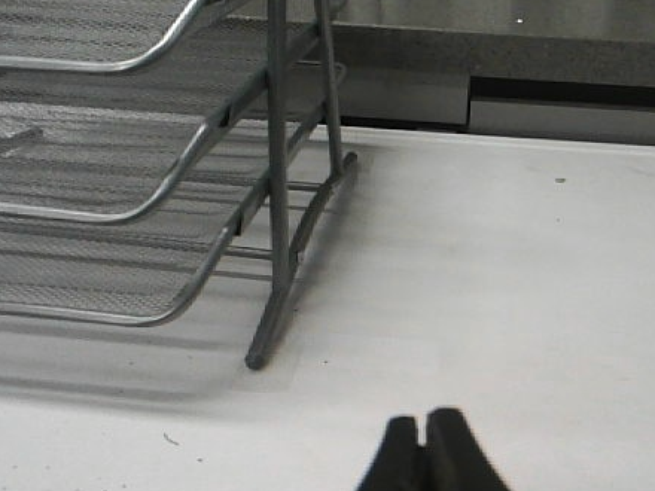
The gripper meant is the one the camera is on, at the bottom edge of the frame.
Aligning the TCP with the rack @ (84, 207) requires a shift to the left.
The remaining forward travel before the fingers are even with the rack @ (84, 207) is 21 centimeters.
